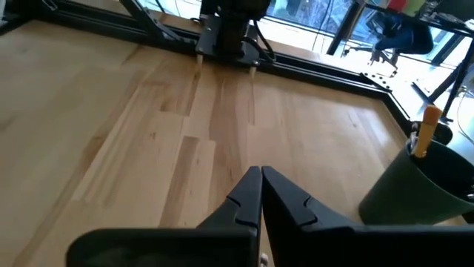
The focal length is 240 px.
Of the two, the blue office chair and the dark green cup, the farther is the blue office chair.
